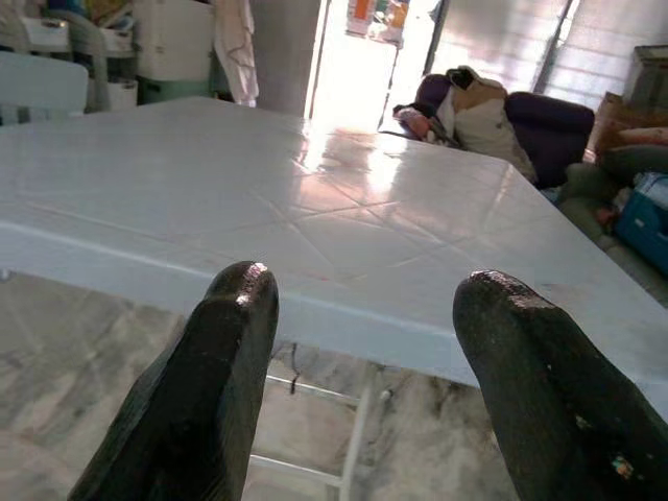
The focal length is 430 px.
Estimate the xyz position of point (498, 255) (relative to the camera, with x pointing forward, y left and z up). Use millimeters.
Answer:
(461, -170, -6)

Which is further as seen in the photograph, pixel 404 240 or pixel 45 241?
pixel 404 240

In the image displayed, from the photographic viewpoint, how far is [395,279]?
35.8cm

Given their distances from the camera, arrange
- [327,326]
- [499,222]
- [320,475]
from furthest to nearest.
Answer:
[320,475], [499,222], [327,326]

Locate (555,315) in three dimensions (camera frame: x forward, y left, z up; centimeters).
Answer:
(7.6, -3.9, -1.2)

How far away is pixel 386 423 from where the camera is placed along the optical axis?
1162 mm

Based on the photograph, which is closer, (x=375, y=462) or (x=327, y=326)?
(x=327, y=326)

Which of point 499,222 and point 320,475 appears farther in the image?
point 320,475

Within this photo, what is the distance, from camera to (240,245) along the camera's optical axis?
35.5 centimetres

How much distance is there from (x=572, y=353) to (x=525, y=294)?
1.9 centimetres

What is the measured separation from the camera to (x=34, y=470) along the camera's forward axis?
0.898 meters

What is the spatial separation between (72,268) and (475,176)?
67.2cm

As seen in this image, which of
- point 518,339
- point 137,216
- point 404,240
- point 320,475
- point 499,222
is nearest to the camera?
point 518,339

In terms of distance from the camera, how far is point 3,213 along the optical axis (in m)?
0.322

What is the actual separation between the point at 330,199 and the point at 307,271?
0.631ft

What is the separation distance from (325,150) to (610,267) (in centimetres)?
47.0

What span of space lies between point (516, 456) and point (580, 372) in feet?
0.067

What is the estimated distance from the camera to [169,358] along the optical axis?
6.4 centimetres

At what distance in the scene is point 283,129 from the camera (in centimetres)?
84.6

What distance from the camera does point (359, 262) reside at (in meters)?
0.375

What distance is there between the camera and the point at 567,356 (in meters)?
0.067

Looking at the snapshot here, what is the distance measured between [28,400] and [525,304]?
4.278ft

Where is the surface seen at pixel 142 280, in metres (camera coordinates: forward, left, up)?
(0.305, 0.142, -0.022)
